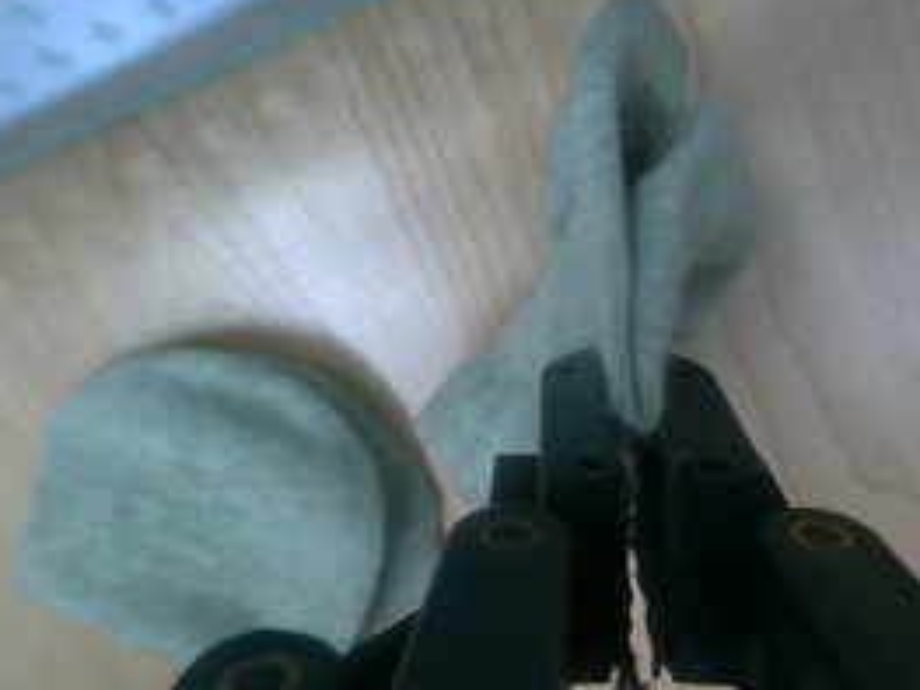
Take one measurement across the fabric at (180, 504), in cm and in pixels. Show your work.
Actual size ~ 8.5 cm
Edges: (33, 495), (435, 521)
Apparent size = sqrt((435 - 33)**2 + (521 - 495)**2) = 403 px
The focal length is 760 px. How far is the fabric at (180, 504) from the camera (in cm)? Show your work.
Depth = focal length * actual size / apparent size = 760 * 8.5 / 403 = 16.0 cm
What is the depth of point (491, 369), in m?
0.16
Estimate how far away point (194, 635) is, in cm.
16.6
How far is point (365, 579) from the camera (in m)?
0.16
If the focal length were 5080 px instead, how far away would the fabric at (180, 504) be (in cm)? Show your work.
Depth = focal length * actual size / apparent size = 5080 * 8.5 / 403 = 107.1 cm
